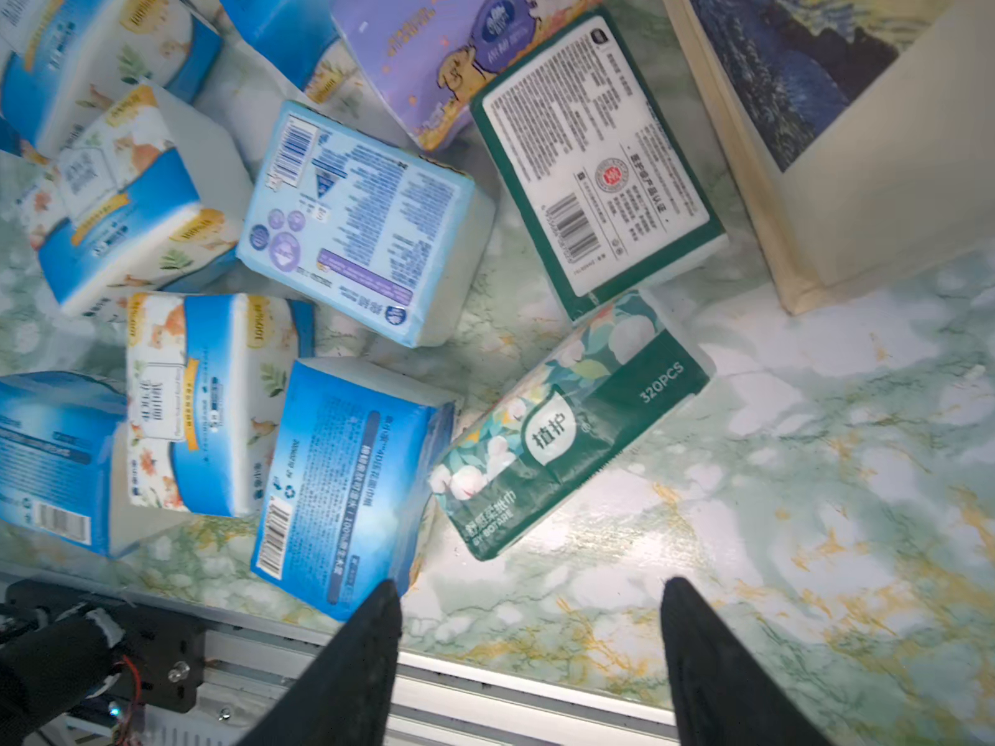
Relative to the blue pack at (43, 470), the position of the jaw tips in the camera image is lower.
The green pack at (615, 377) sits 19 centimeters from the camera.
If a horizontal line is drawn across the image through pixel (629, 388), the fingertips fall below it.
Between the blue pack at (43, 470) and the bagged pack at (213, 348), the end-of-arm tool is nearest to the bagged pack.
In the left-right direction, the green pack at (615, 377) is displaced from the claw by 4 centimeters to the right.
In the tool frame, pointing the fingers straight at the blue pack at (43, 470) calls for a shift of 32 centimeters to the left and 9 centimeters down.
